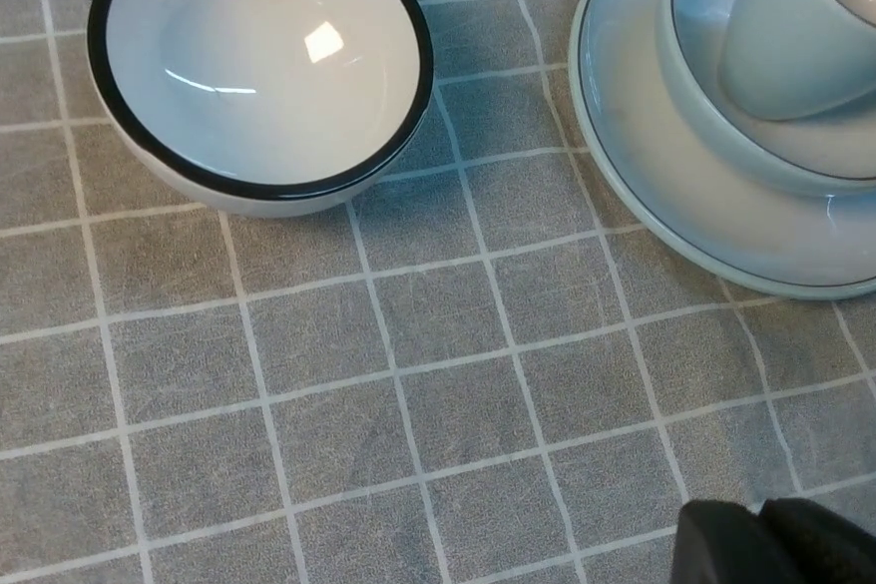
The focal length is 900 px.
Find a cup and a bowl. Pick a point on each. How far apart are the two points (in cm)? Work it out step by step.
Cup: pixel (824, 38), depth ≈ 30.8 cm
Bowl: pixel (261, 68), depth ≈ 32.6 cm
Offset in the image plane ≈ 19.4 cm
Depth offset = 32.6 - 30.8 = 1.8 cm
Total distance = √(offset in the image plane² + depth offset²) = √(19.4² + 1.8²) = 19.5 cm
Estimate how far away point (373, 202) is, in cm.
34.7
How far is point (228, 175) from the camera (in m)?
0.299
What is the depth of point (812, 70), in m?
0.323
